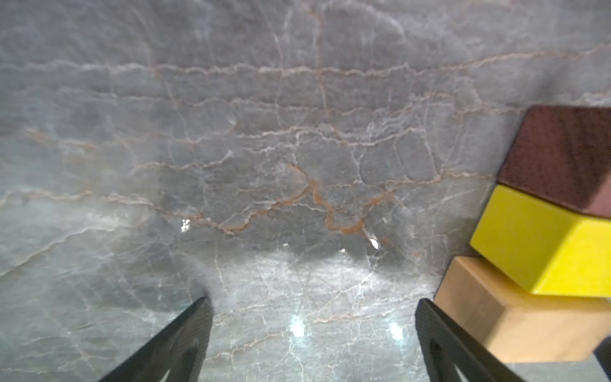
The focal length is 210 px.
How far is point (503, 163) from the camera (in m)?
0.087
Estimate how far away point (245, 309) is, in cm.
9.7
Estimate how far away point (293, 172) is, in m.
0.077
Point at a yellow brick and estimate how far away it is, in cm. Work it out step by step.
Location: (546, 244)
Endpoints: (532, 292), (560, 207)
Span in pixels = √((560 − 532)² + (292 − 207)²) = 89 px
Physical span ≈ 2.9 cm
Depth = focal length × physical span / span in pixels = 210 × 2.9 / 89 = 6.8 cm
